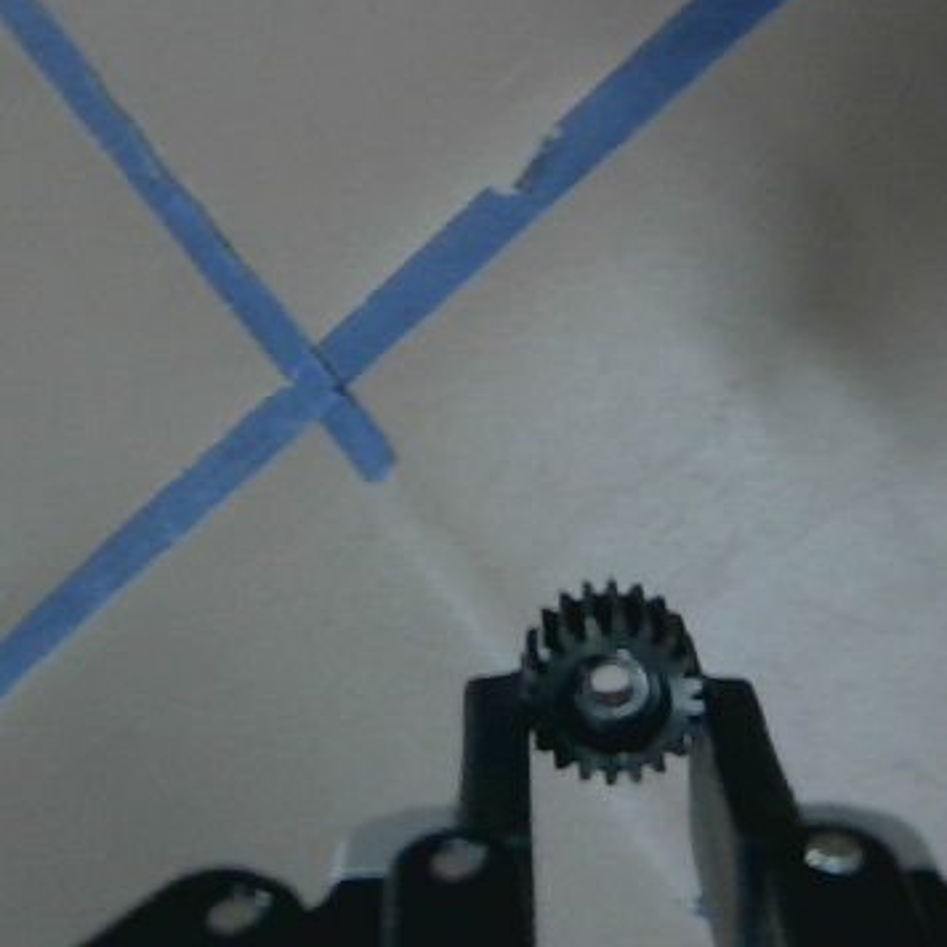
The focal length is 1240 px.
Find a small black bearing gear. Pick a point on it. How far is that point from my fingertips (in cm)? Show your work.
Where the fingertips would meet: pixel (607, 756), depth ≈ 16.0 cm
Small black bearing gear: pixel (613, 682), depth ≈ 15.3 cm
Ahead = object depth - fingertip depth = 15.3 - 16.0 = -0.7 cm
Right of the fingertips ≈ 0.0 cm
Down from the fingertips ≈ -1.2 cm
Total distance = √(ahead² + right² + down²) = √((-0.7)² + 0.0² + (-1.2)²) = 1.4 cm
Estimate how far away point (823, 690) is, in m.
0.217
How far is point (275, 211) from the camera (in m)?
0.235
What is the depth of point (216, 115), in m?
0.235
